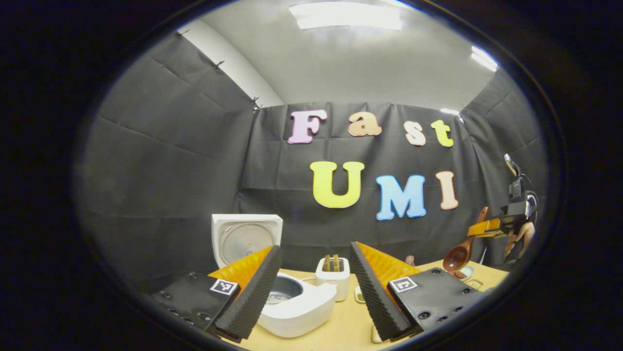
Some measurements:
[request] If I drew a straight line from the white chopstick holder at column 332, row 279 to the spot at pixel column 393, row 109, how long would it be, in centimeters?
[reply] About 136.6 centimeters
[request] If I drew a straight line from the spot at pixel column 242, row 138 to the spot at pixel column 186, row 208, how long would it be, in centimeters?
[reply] About 76.4 centimeters
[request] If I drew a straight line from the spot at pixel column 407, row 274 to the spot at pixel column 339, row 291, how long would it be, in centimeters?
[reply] About 58.5 centimeters
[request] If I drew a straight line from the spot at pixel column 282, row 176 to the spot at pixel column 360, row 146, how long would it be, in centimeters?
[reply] About 58.9 centimeters
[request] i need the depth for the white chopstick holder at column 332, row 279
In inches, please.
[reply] About 18.8 inches
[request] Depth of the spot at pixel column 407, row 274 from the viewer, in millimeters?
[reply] About 72 millimeters
